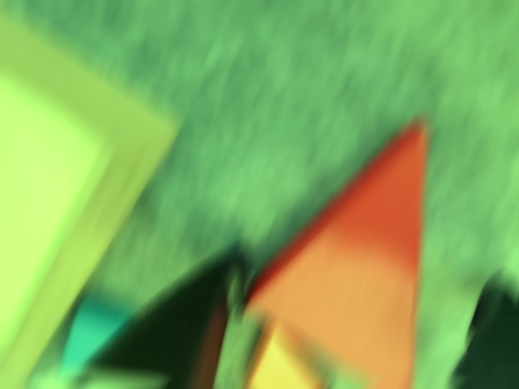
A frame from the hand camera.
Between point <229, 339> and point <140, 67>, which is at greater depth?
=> Point <229, 339>.
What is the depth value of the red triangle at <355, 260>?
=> Roughly 0.096 m.
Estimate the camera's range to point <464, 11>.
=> Roughly 0.078 m.
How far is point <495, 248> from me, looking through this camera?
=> Roughly 0.104 m.
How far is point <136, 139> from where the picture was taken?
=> Roughly 0.088 m.
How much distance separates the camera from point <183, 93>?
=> Roughly 0.091 m.
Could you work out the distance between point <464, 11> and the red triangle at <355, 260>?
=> Roughly 0.059 m.
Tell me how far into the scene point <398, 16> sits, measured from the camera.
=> Roughly 0.080 m.
